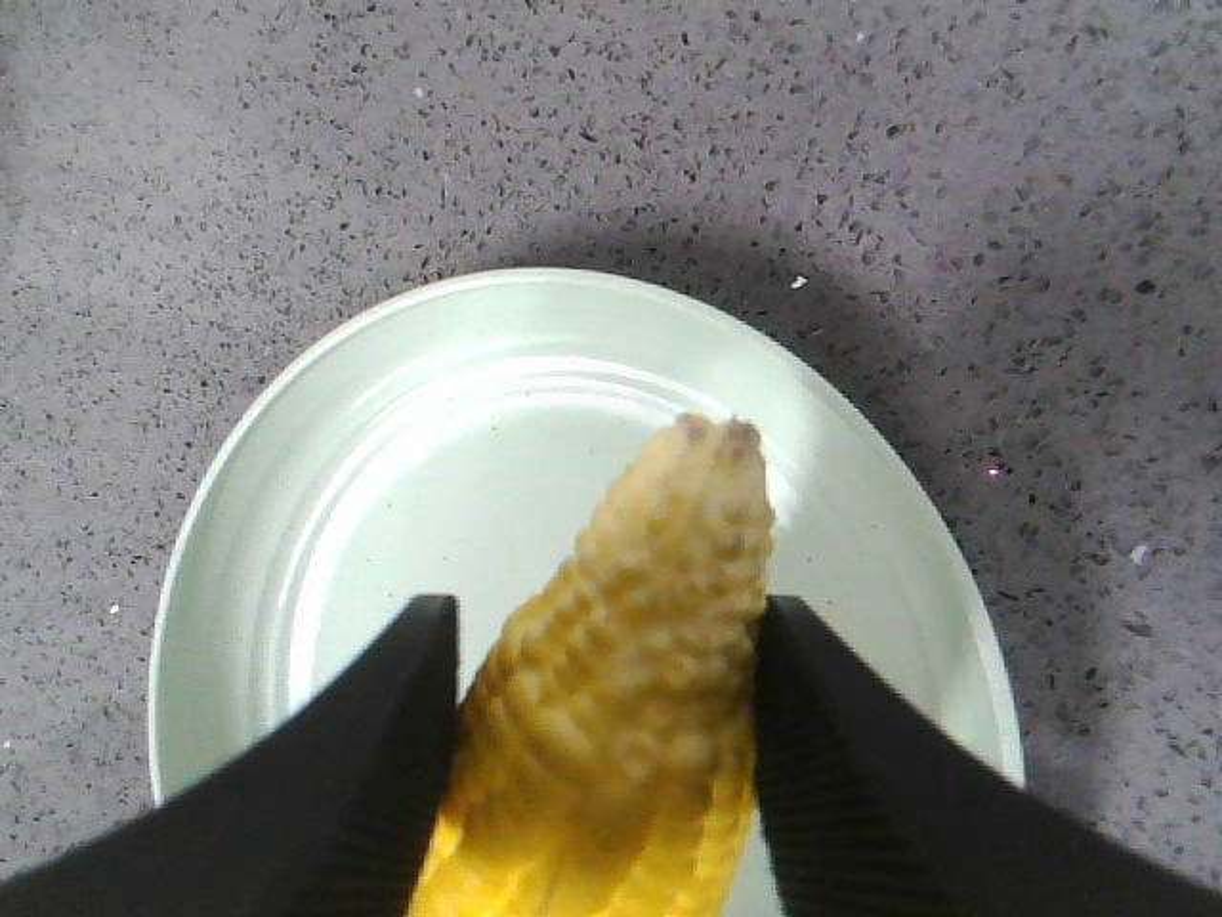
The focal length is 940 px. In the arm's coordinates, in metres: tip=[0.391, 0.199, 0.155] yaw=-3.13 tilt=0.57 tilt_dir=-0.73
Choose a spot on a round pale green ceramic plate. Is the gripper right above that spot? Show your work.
Round pale green ceramic plate: pixel (443, 440)
Going straight down, the gripper lands at: (609, 662)
Offset right in the image ≈ -0.079 m
Offset up in the image ≈ 0.026 m
Image right, in the arm's axes = (cos(yaw), sin(yaw)) = (cos(-3.13), sin(-3.13)) = (-1.000, -0.012)
Image up, in the arm's axes = (-sin(yaw), cos(yaw)) = (0.012, -1.000)
Move = offset right × image right + offset up × image up = -0.079 × (-1.000, -0.012) + 0.026 × (0.012, -1.000) = (0.079, -0.025) m
Goal = tip + move = (0.391, 0.199) + (0.079, -0.025) = (0.470, 0.174) m
Distance to move = √(0.079² + (-0.025)²) = 0.083 m
Lined up (within 0.02 m)? 0.083 ≥ 0.02, so no
